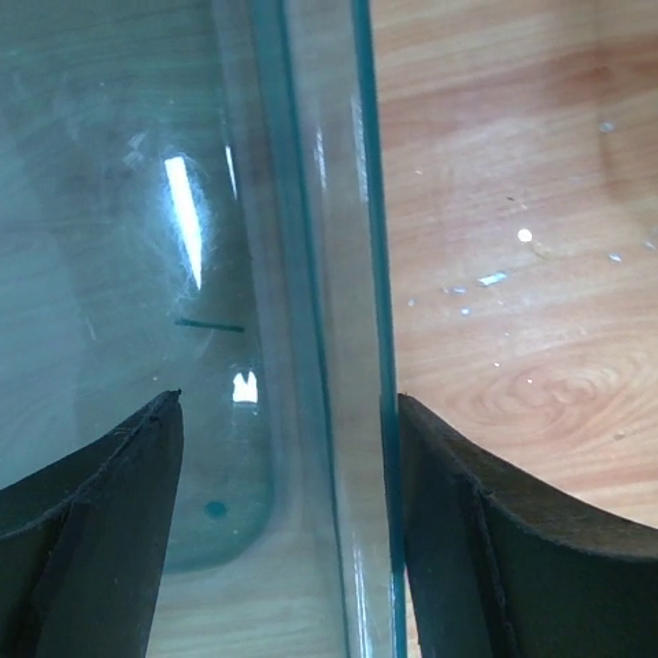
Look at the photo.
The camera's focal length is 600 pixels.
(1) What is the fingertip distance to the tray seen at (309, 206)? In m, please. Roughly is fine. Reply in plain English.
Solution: Distance from the claw tips to the tray seen at (309, 206) is estimated at 0.07 meters.
